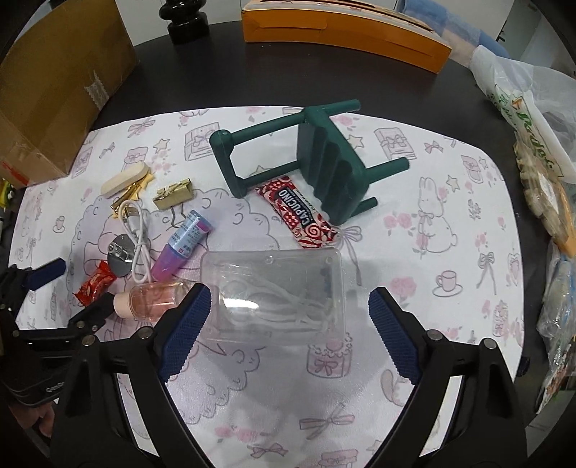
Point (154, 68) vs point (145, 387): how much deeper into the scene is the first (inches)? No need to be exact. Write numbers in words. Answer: eight inches
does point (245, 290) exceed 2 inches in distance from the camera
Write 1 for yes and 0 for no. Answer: 1
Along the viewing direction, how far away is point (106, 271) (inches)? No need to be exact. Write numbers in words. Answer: six inches
